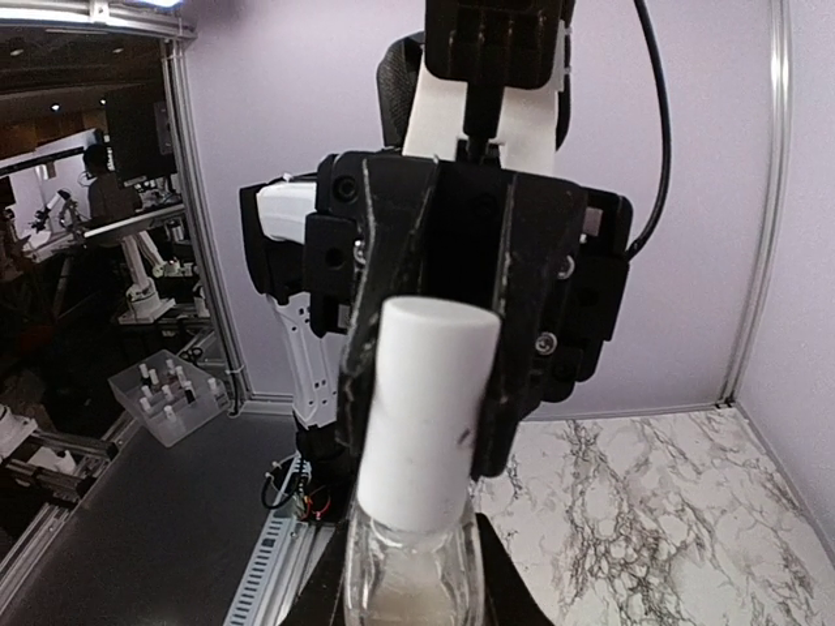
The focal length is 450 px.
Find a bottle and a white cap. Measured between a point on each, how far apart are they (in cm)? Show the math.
Bottle: pixel (412, 560), depth: about 6.3 cm
White cap: pixel (436, 346), depth: about 5.3 cm
Difference across the image: about 3.5 cm
Depth difference = 6.3 - 5.3 = 1.0 cm
Total distance = sqrt(difference across the image^2 + depth difference^2) = sqrt(3.5^2 + 1.0^2) = 3.6 cm
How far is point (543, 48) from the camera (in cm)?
9.7
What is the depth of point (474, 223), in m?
0.12
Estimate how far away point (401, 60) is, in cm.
18.9
